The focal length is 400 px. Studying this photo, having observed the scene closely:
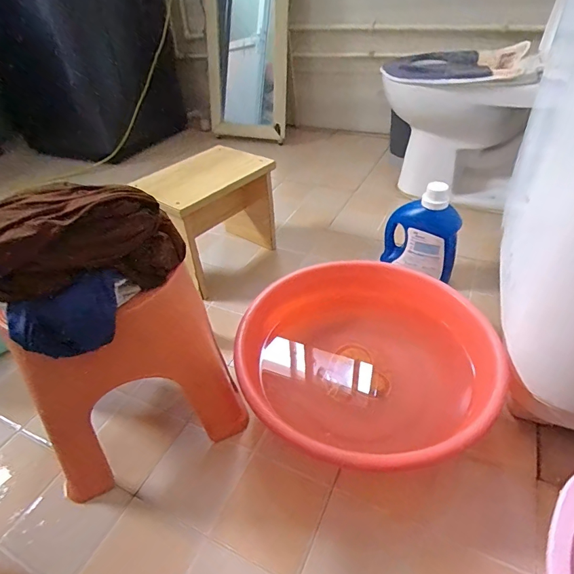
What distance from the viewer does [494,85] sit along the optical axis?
114.1cm

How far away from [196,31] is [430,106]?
59.75 inches

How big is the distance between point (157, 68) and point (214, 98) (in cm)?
35.0

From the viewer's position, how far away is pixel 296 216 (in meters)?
1.632

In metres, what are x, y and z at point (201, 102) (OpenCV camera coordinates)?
(-0.427, -0.928, 1.994)

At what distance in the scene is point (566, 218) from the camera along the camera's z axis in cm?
57.5

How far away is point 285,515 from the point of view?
63.3cm

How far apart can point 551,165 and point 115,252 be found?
26.51 inches

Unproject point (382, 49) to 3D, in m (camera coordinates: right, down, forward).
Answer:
(0.415, -1.035, 1.729)

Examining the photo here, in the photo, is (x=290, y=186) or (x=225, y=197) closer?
(x=225, y=197)

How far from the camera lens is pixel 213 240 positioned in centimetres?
120.2

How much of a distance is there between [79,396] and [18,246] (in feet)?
0.735

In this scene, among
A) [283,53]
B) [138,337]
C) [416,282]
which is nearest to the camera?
[138,337]

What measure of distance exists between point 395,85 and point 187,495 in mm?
1270

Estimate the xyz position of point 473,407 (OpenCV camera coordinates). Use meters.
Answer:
(0.320, 0.207, 0.684)

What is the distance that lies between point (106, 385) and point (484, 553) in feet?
2.016

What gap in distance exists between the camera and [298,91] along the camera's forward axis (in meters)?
1.846

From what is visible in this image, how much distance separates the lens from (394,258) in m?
1.057

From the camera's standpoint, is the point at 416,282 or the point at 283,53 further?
the point at 283,53

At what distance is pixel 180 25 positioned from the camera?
2.054 metres

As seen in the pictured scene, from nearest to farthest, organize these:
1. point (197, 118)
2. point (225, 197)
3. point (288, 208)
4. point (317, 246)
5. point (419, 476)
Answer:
1. point (419, 476)
2. point (225, 197)
3. point (317, 246)
4. point (288, 208)
5. point (197, 118)

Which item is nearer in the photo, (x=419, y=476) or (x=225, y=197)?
(x=419, y=476)

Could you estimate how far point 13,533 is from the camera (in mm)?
634
